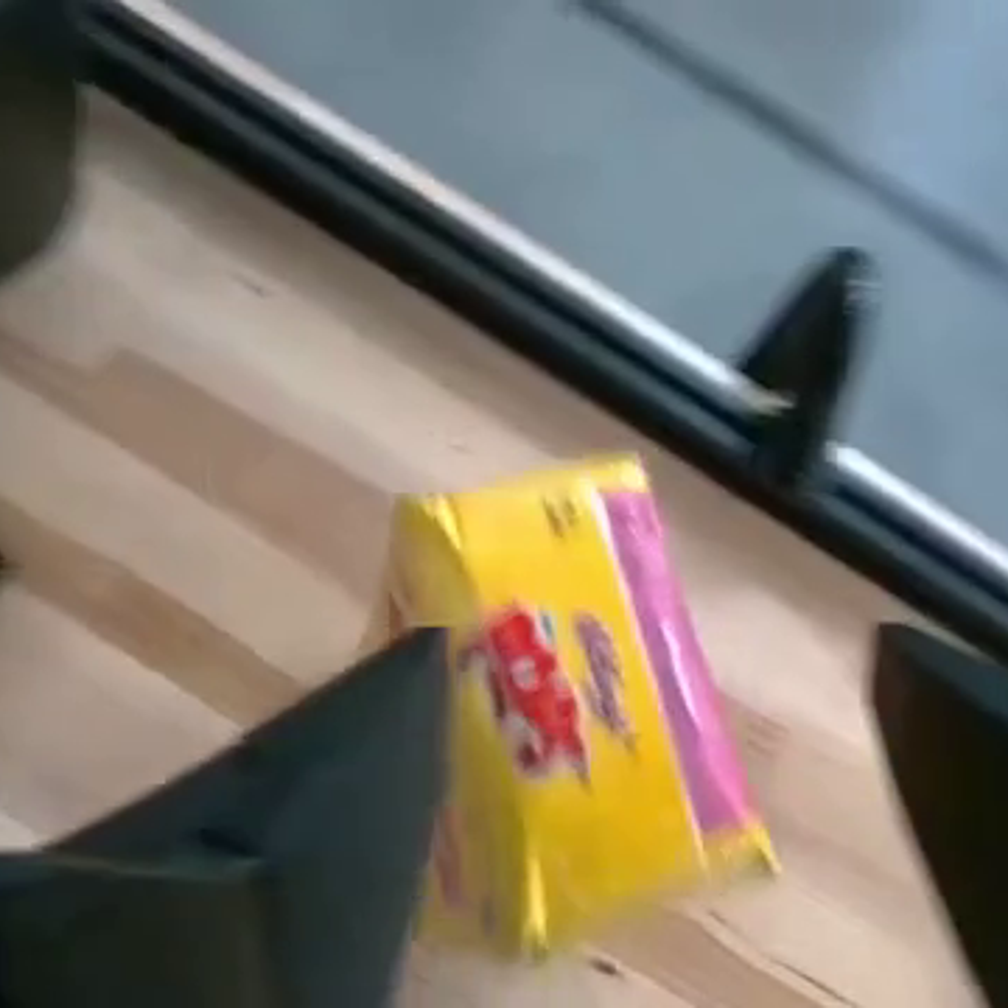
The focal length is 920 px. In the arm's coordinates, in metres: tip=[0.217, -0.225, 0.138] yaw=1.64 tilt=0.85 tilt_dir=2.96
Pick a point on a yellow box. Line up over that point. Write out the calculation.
Yellow box: pixel (567, 698)
Going straight down, the gripper lands at: (613, 715)
Offset right in the picture: about -0.007 m
Offset up in the picture: about 0.002 m
Picture right, in the arm's axes = (cos(yaw), sin(yaw)) = (cos(1.64), sin(1.64)) = (-0.069, 0.998)
Picture up, in the arm's axes = (-sin(yaw), cos(yaw)) = (-0.998, -0.069)
Move = offset right * picture right + offset up * picture up = -0.007 * (-0.069, 0.998) + 0.002 * (-0.998, -0.069) = (-0.002, -0.007) m
Target = tip + move = (0.217, -0.225) + (-0.002, -0.007) = (0.215, -0.232) m
Length of the move = sqrt((-0.002)^2 + (-0.007)^2) = 0.007 m
Already lined up (within 0.02 m)? 0.007 < 0.02, so yes
